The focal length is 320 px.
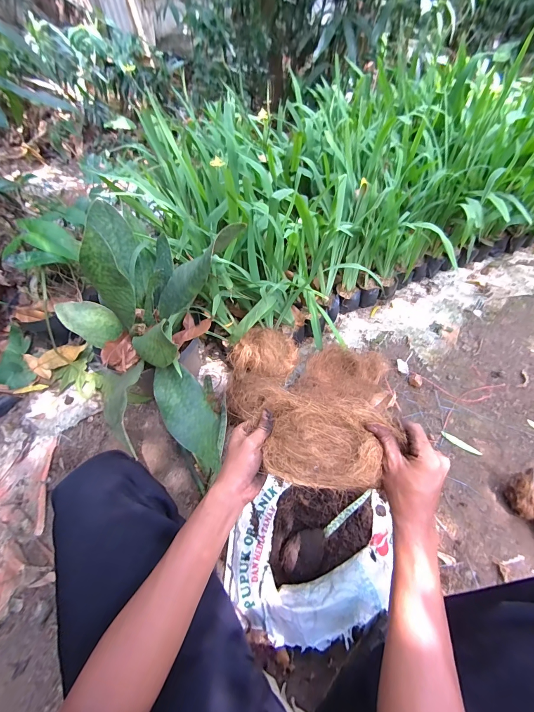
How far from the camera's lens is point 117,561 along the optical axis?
15.44 inches

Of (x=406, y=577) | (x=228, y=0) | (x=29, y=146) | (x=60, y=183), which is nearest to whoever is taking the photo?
(x=406, y=577)

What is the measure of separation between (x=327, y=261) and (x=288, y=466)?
30.13 inches

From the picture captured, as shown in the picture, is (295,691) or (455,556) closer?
(295,691)

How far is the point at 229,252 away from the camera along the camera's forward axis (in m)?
0.779

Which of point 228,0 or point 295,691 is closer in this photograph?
point 295,691

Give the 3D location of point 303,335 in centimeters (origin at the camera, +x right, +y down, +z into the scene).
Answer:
(11.7, -6.7, 101.9)

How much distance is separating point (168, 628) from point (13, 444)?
77.8 centimetres

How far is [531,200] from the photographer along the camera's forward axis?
3.533ft

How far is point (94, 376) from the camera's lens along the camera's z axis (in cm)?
95.4

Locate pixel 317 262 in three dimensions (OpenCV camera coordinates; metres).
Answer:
(0.147, -0.276, 0.930)

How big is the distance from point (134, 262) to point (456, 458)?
0.917 metres

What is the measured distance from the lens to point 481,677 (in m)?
0.327

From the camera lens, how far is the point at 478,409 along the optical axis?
2.935 feet

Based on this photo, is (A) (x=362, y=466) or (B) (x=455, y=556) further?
(B) (x=455, y=556)

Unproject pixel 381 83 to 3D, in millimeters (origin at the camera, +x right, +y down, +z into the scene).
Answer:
(430, -1020, 1185)

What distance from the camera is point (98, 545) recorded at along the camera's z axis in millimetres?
389

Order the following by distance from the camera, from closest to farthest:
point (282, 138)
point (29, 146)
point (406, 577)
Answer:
1. point (406, 577)
2. point (282, 138)
3. point (29, 146)

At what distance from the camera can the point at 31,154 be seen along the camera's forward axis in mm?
1972

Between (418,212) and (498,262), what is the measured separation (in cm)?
47.1

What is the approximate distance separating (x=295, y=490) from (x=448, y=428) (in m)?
0.459

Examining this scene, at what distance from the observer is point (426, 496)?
1.237 ft

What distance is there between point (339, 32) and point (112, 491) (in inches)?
78.81
